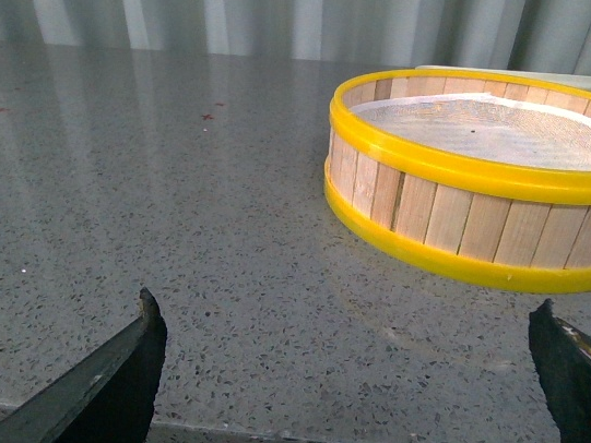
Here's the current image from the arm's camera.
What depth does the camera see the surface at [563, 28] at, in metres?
0.681 m.
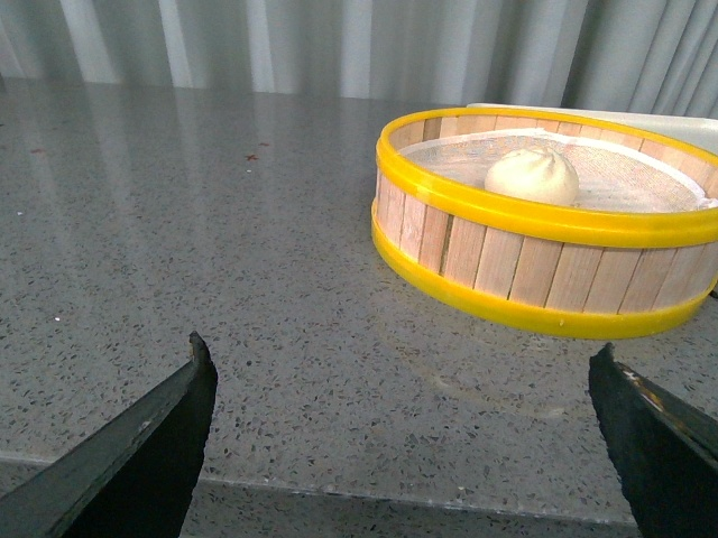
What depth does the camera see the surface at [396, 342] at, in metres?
0.220 m.
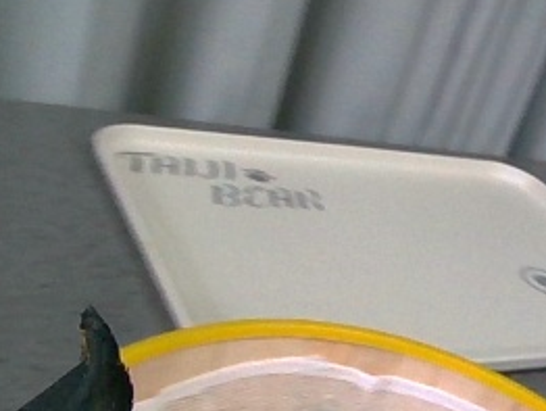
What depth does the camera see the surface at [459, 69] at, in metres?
0.722 m.
